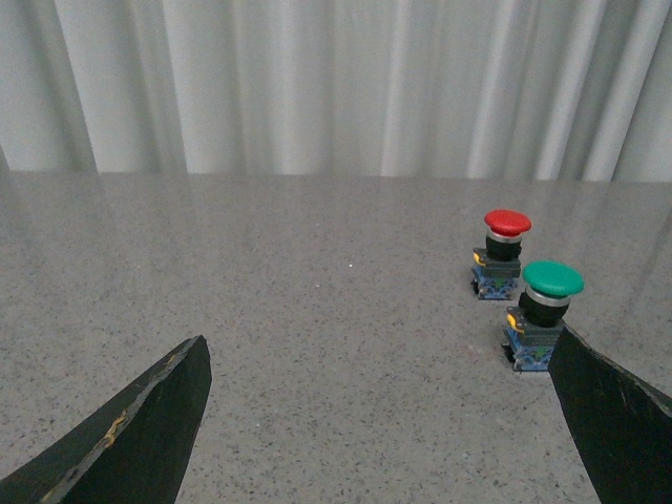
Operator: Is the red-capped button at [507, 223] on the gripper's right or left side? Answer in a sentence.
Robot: The answer is right.
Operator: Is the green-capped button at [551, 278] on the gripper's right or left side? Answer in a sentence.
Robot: The answer is right.
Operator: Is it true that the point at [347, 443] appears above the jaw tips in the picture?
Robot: No.
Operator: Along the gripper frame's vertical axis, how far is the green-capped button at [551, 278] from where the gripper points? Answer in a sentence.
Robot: Move the gripper 7.8 centimeters down.
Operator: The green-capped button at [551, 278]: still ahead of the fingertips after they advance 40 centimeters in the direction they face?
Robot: no
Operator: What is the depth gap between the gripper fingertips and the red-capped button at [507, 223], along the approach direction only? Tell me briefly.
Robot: Roughly 24.0 centimeters.
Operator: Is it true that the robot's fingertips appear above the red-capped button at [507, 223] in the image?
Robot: No.
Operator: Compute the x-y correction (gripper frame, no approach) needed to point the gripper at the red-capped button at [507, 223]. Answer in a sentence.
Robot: You'd move 13.5 centimeters right and 8.0 centimeters down.
